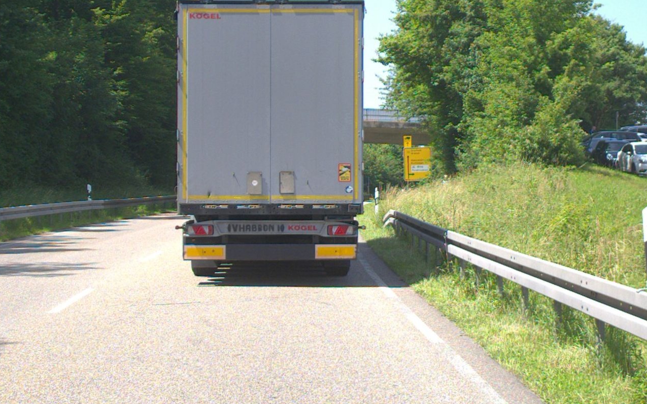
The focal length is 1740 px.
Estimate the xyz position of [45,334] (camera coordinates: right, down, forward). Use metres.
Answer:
(-2.65, 1.25, 16.50)

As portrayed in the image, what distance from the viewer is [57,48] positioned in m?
75.1

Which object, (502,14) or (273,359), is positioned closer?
(273,359)

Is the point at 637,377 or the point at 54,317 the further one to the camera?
the point at 54,317

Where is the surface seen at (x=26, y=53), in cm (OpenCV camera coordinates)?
(-1089, -541, 6362)

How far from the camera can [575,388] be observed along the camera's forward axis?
39.6ft

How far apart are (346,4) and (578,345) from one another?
358 inches

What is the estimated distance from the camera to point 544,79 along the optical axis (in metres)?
63.4

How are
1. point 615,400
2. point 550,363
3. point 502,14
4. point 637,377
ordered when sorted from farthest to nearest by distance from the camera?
point 502,14
point 550,363
point 637,377
point 615,400

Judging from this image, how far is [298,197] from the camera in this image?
75.7ft

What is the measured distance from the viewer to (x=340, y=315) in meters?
19.0

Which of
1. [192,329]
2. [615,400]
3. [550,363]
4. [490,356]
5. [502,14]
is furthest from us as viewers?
[502,14]

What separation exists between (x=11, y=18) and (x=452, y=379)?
52365mm

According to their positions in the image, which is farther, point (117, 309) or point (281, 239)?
point (281, 239)

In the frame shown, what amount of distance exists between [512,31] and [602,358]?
196ft

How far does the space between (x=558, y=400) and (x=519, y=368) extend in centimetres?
195

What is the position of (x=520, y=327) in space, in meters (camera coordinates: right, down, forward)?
(1.87, 1.18, 16.59)

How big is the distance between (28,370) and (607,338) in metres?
4.44

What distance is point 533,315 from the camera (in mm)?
17130

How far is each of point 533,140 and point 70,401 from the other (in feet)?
167

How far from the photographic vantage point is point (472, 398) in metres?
11.9

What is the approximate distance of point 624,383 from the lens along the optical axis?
40.3ft

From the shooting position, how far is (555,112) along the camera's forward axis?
2376 inches
